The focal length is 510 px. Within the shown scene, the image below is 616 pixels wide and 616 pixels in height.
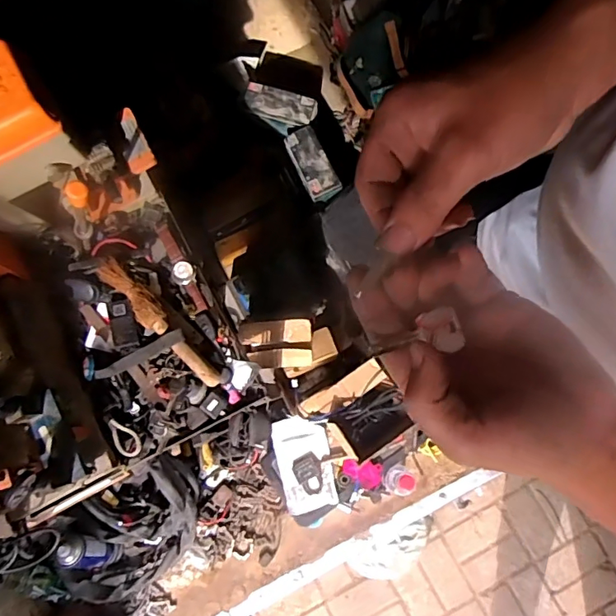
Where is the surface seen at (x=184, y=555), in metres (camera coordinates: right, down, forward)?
(-0.298, 0.594, 1.215)

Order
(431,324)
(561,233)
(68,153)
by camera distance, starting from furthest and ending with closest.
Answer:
(68,153) > (561,233) > (431,324)

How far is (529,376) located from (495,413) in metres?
0.032

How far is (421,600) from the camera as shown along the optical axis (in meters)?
1.482

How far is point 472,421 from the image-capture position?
0.228 metres

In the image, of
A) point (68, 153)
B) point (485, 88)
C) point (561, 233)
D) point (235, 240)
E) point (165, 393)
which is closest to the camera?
point (485, 88)

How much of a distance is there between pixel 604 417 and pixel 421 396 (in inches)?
3.51

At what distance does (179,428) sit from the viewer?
0.761 meters

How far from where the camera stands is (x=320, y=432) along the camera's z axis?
3.372ft

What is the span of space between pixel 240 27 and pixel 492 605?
1805 millimetres

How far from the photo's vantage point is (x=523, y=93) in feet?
0.716

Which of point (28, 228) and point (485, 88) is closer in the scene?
point (485, 88)

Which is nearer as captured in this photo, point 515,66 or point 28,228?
point 515,66

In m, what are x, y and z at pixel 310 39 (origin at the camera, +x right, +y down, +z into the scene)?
(0.006, -0.769, 1.451)

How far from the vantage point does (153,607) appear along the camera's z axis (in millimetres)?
1184

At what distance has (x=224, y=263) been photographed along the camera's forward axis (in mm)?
1152

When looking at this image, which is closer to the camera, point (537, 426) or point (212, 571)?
point (537, 426)

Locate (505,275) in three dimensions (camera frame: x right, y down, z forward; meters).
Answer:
(0.169, -0.028, 0.434)

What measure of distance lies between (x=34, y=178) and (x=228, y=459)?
783 millimetres

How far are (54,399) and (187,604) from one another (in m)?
0.773

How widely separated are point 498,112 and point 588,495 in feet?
0.598

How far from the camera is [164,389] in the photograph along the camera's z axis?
0.748 metres

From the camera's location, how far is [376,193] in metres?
0.257
